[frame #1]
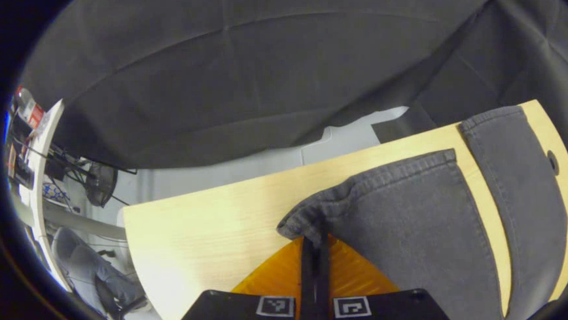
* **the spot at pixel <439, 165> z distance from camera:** 188 mm.
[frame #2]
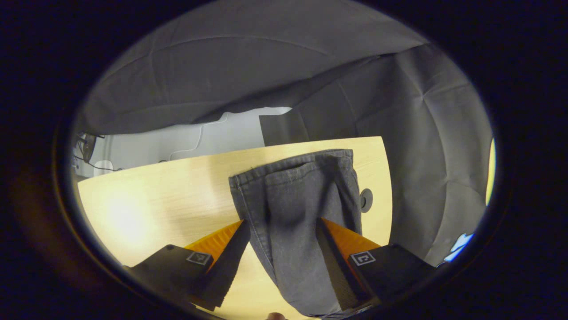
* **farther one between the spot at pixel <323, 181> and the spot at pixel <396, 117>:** The spot at pixel <396, 117>.
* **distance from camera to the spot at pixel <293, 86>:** 754 mm.
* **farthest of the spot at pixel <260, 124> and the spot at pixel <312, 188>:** The spot at pixel <260, 124>.
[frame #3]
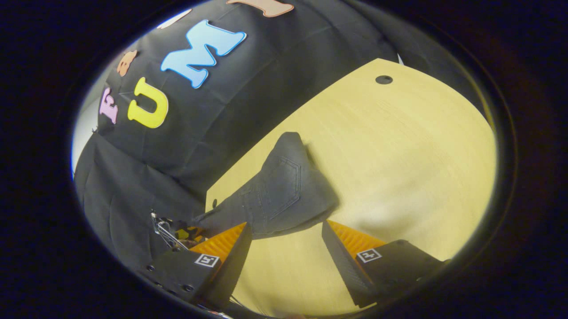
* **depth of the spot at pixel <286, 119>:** 506 mm.
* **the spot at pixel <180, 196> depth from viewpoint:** 1026 mm.
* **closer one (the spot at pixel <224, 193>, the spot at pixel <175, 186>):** The spot at pixel <224, 193>.
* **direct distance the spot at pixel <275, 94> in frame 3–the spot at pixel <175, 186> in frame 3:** 1224 mm.
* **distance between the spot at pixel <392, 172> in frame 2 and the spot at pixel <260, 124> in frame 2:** 1060 mm.
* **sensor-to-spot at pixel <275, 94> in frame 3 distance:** 549 mm.
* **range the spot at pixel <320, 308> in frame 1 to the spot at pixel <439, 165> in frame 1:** 213 mm.
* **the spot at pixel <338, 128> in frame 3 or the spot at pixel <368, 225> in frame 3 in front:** The spot at pixel <368, 225> in frame 3.
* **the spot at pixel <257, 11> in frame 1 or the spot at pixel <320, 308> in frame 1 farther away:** The spot at pixel <257, 11> in frame 1.
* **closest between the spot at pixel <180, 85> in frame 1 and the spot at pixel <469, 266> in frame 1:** The spot at pixel <469, 266> in frame 1.
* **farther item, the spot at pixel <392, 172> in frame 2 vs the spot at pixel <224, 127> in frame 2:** The spot at pixel <224, 127> in frame 2.
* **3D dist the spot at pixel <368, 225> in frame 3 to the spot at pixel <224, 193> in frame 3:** 566 mm.
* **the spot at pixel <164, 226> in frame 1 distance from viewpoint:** 209 mm.
